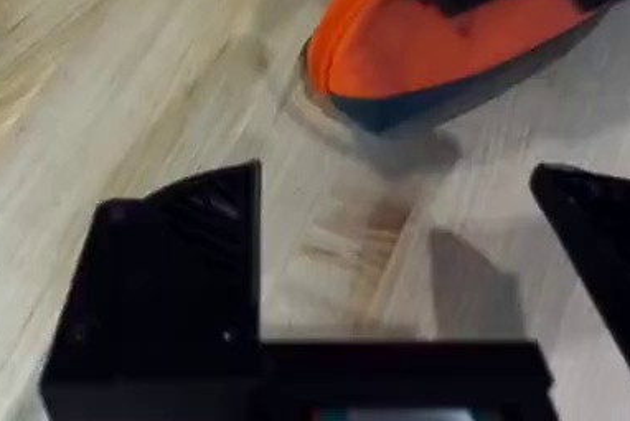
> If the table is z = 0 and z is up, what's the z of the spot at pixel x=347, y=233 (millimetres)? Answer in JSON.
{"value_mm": 0}
